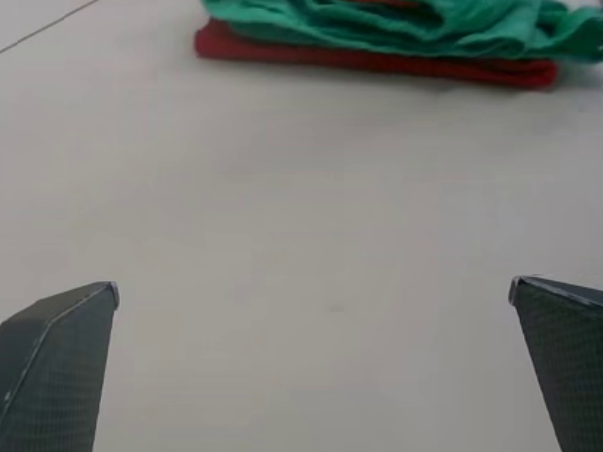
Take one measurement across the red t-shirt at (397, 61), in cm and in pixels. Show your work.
Real size ~ 23.0 cm
Endpoints: (195, 37), (553, 80)
Size in pixels = sqrt((553 - 195)**2 + (80 - 37)**2) = 361 px
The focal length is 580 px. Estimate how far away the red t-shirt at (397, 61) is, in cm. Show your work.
Distance from the camera = focal length * real size / size in pixels = 580 * 23.0 / 361 = 37.0 cm
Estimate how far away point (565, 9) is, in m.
0.38
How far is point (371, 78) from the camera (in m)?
0.36
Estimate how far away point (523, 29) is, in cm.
33.8
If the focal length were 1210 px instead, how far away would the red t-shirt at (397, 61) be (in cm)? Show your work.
Distance from the camera = focal length * real size / size in pixels = 1210 * 23.0 / 361 = 77.1 cm
